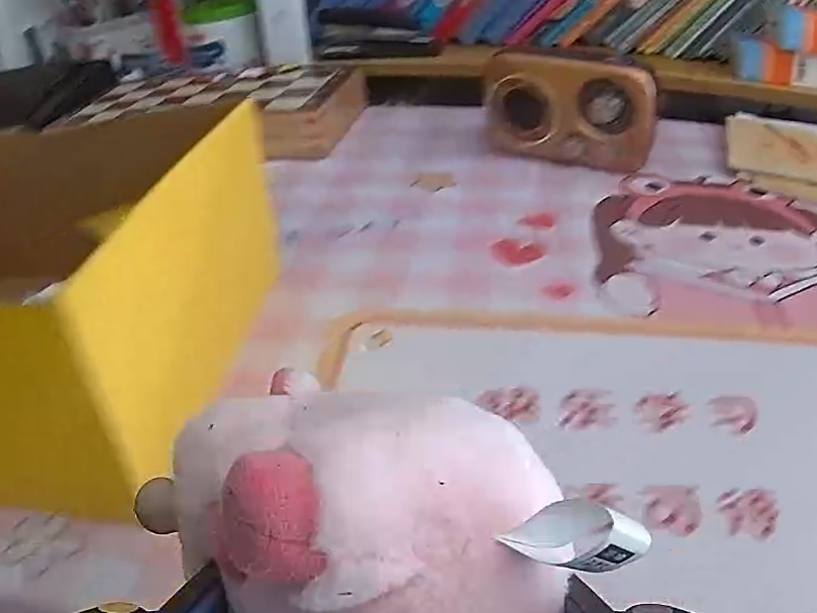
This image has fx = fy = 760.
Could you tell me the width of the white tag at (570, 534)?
1.1 cm
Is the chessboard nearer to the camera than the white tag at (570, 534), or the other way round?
The white tag
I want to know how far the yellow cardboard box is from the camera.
26.8 cm
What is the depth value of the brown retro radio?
53.9 cm
